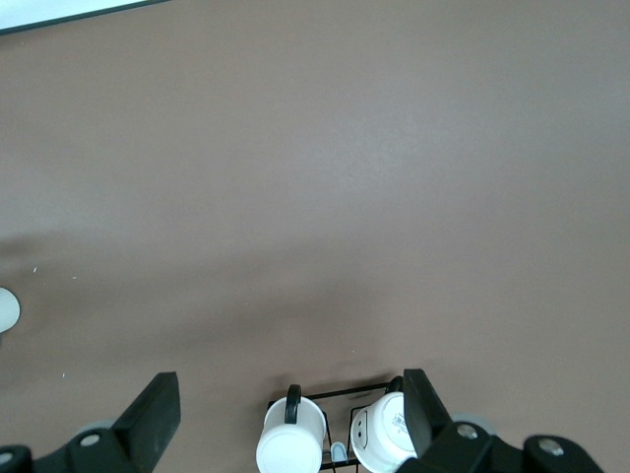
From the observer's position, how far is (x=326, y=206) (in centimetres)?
60.7

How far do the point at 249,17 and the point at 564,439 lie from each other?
2.100 ft

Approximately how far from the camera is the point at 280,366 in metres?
0.638

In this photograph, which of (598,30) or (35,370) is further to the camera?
(35,370)

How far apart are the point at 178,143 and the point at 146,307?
27.6cm

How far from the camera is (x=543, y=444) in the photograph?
0.315 feet

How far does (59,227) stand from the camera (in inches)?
24.39

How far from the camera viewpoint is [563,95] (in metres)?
0.579

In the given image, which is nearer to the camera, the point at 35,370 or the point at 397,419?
the point at 397,419

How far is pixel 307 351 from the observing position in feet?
2.079

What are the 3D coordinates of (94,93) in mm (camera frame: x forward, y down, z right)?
(595, -228, -351)

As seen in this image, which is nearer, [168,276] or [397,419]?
[397,419]

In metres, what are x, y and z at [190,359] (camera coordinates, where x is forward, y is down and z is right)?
(0.639, 0.204, -0.214)

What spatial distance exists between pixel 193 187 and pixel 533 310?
0.585 meters

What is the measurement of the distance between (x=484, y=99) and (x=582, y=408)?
535mm

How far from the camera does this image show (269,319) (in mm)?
629

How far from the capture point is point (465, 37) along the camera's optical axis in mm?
573
